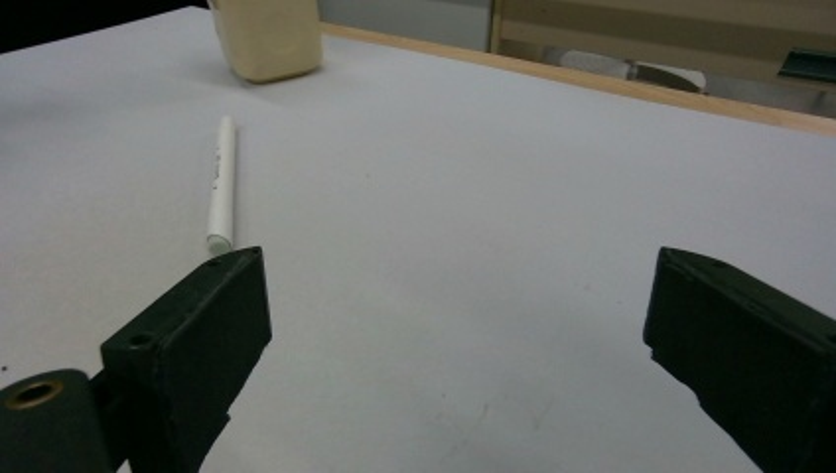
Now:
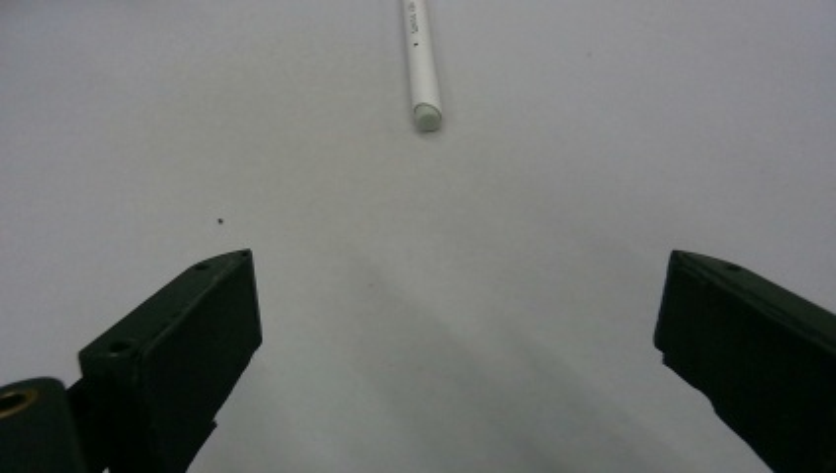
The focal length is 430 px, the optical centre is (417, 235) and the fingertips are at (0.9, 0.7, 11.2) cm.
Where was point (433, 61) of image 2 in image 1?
[230, 199]
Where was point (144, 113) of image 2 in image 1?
out of view
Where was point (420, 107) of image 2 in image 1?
[211, 238]
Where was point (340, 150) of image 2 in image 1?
[139, 285]
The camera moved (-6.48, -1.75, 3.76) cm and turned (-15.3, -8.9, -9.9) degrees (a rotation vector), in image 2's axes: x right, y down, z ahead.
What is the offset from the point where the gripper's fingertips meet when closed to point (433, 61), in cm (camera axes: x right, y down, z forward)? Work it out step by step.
Match in image 1: (230, 199)
Lens distortion: small
With the camera's turn undone = (230, 199) rotated by (15.3, 8.9, 9.9) degrees = (314, 56)
Disparity in x = 314 - 433 = -119 px
Pixels from centre = 314 - 417 = -103 px
Depth = (focal length × move right - pixels from centre × move ahead) / disparity = (430 × (-6.48) - (-103) × 3.76) / (-119) = (-2786.4 - (-387.28)) / (-119) = -2399.12 / (-119) = 20.2 cm
Right of the camera = (x - centre x) × depth / focal length = (433 - 417) × 20.2 / 430 = 0.8 cm
Down from the camera = (y - centre y) × depth / focal length = (61 - 235) × 20.2 / 430 = -8.2 cm
From the fingertips = (right, down, depth) - fingertips = (0.8, -8.2, 20.2) - (0.9, 0.7, 11.2) = (-0.1, -8.9, 9.0) cm
If I closed now, would that point be between the fingertips? no
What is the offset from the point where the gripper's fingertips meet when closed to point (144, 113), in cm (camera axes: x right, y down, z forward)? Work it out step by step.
Match in image 1: out of view, so can't triangulate
Estimated depth ≈ 19.6 cm
Right of the camera ≈ -12.5 cm
Down from the camera ≈ -5.7 cm
From the fingertips = (right, down, depth) - fingertips = (-12.5, -5.7, 19.6) - (0.9, 0.7, 11.2) = (-13.4, -6.4, 8.4) cm
If I closed now, would that point be between the fingertips? no
